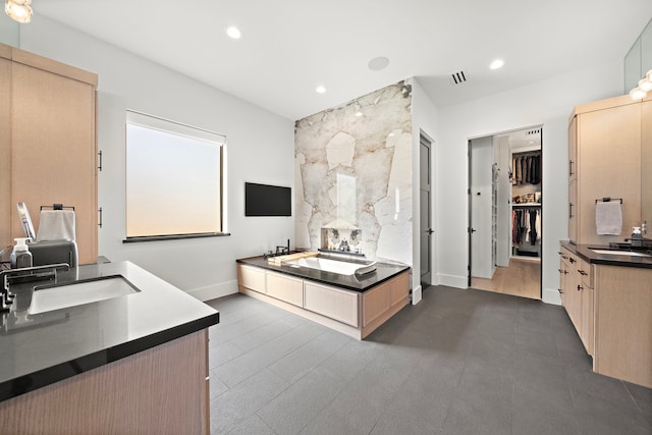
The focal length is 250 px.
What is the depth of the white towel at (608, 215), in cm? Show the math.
Opposite edges: (612, 199), (612, 235)
Physical size ≈ 37.9 cm
Size in the image = 235 - 199 = 36 px
Distance = focal length · physical size / size in the image = 250 · 37.9 / 36 = 263.2 cm
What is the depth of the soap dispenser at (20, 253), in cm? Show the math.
Opposite edges: (21, 237), (21, 268)
Physical size ≈ 16.5 cm
Size in the image = 268 - 237 = 31 px
Distance = focal length · physical size / size in the image = 250 · 16.5 / 31 = 133.1 cm
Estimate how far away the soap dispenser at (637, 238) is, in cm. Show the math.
Opposite edges: (636, 226), (636, 247)
Physical size ≈ 19.4 cm
Size in the image = 247 - 226 = 21 px
Distance = focal length · physical size / size in the image = 250 · 19.4 / 21 = 231.0 cm
